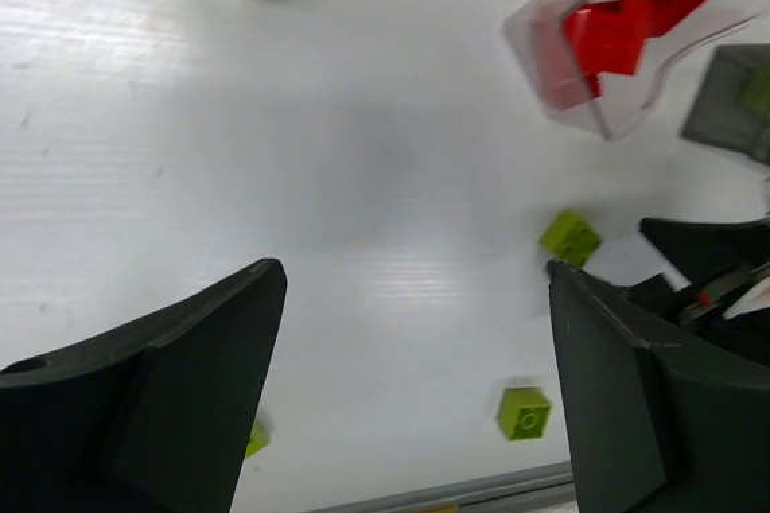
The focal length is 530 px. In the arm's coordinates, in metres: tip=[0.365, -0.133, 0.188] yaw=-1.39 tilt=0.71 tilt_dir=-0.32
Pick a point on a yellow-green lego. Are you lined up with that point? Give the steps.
Yellow-green lego: pixel (524, 412)
Where the gripper would land if lowered straight down: (305, 165)
Error right in the picture ≈ 0.152 m
Error up in the picture ≈ -0.200 m
Picture right, in the arm's axes = (cos(yaw), sin(yaw)) = (cos(-1.39), sin(-1.39)) = (0.180, -0.984)
Picture up, in the arm's axes = (-sin(yaw), cos(yaw)) = (0.984, 0.180)
Move = error right · picture right + error up · picture up = 0.152 · (0.180, -0.984) + (-0.200) · (0.984, 0.180) = (-0.169, -0.186) m
Target = tip + move = (0.365, -0.133) + (-0.169, -0.186) = (0.196, -0.319) m
Distance to move = √((-0.169)² + (-0.186)²) = 0.251 m
Lined up (within 0.02 m)? 0.251 ≥ 0.02, so no
